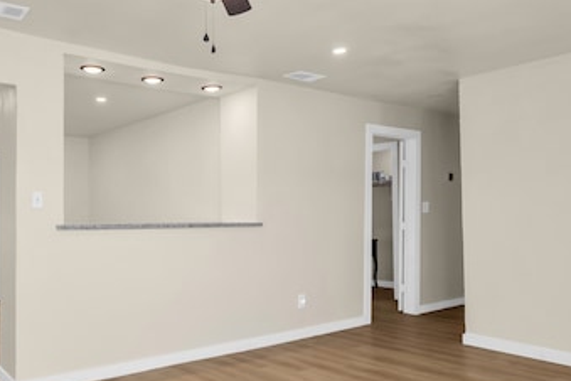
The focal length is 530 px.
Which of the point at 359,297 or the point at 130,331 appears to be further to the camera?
the point at 359,297

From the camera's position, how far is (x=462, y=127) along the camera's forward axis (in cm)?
502

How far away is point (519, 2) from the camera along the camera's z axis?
3279 mm

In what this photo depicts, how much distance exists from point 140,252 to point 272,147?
1.60m

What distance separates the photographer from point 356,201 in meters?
5.58

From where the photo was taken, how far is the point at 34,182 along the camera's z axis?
332 centimetres

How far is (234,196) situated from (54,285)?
1955 millimetres

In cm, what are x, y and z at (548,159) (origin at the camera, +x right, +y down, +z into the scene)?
(204, -24, 453)

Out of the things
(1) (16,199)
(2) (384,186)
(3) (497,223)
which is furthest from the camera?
(2) (384,186)

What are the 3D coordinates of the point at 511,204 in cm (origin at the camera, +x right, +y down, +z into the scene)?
(184, 12, 473)

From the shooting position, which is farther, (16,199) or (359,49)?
(359,49)

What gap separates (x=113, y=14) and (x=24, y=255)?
1646 mm

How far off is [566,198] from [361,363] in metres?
2.03

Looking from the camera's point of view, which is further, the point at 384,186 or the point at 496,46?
the point at 384,186

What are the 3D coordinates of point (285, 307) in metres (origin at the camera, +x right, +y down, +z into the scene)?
(-0.02, 1.08, 4.89)

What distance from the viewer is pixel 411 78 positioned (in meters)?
4.90

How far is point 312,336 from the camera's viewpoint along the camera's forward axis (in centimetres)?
505

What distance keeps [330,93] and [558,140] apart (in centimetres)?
196

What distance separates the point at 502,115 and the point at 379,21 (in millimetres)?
1849

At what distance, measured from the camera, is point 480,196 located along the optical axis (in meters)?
4.91

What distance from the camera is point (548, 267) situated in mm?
4528

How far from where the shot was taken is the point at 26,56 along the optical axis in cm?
331

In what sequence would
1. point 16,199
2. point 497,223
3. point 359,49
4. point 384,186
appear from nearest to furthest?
point 16,199
point 359,49
point 497,223
point 384,186
